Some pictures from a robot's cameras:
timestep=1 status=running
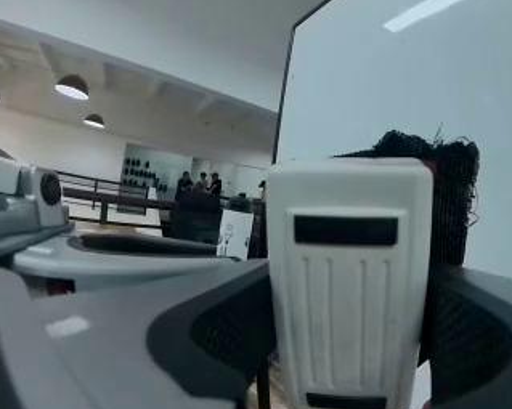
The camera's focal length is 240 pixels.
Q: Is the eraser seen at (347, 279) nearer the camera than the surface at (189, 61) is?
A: yep
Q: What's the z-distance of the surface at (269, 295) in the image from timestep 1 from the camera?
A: Estimated at 0.09 meters.
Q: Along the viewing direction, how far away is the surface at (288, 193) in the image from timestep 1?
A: About 0.08 meters.
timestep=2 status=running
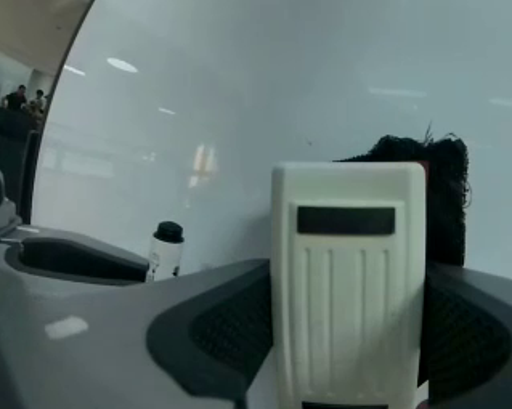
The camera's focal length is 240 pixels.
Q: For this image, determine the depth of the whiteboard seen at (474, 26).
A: It's about 0.07 meters away.
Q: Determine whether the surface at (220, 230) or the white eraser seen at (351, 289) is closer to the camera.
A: The white eraser seen at (351, 289).
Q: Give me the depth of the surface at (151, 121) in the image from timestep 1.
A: I'd say 6.04 meters.
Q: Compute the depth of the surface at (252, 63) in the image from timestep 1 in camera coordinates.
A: Estimated at 3.49 meters.
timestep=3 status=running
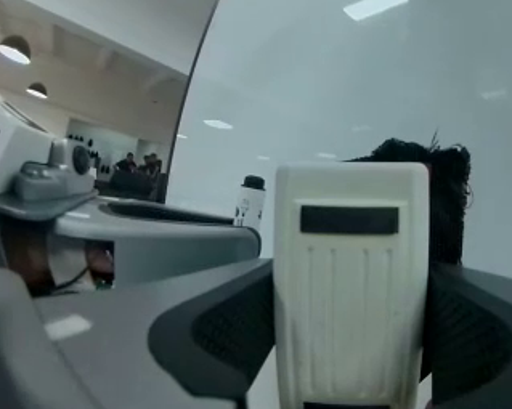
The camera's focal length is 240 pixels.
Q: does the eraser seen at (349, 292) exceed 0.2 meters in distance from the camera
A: nope
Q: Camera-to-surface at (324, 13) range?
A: Roughly 0.23 meters.
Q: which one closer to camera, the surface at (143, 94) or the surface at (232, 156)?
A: Closer: the surface at (232, 156)
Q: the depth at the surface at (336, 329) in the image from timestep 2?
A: That's 0.07 meters.
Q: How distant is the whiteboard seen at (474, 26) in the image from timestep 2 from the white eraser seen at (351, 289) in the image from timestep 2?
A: 0.15 meters
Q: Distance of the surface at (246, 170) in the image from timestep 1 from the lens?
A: About 6.39 meters.
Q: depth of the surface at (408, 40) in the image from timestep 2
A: Its depth is about 0.09 meters.
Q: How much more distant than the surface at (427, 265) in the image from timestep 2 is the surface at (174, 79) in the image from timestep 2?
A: It's 0.11 meters deeper.
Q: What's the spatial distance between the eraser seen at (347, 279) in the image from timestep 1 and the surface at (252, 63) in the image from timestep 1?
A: My estimate is 4.07 meters.
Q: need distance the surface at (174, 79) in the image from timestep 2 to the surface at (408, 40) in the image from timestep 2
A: 0.17 meters or so.
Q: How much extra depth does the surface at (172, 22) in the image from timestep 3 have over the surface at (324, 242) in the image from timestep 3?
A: The surface at (172, 22) in the image from timestep 3 sits 2.85 meters further back.
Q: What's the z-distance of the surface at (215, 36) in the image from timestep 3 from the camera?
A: 0.50 meters, roughly.
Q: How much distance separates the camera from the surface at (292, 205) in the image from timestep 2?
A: Close to 0.08 meters.
